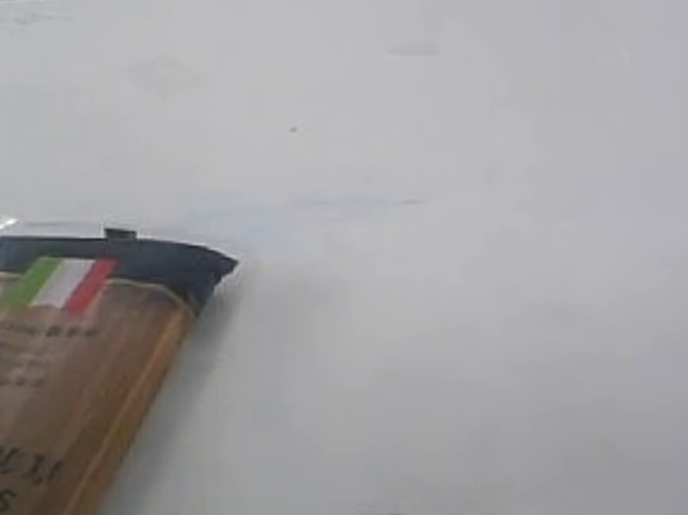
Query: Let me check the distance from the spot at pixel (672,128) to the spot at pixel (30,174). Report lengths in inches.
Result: 11.8 in
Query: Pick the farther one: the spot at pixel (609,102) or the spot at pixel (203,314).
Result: the spot at pixel (609,102)
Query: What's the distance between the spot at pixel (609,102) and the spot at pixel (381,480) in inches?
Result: 10.7 in
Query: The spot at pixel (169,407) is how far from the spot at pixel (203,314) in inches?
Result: 2.1 in
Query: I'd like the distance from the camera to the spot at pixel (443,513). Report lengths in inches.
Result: 14.2 in
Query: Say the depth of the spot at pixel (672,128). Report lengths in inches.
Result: 21.6 in
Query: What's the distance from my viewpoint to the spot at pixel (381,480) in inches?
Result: 14.8 in
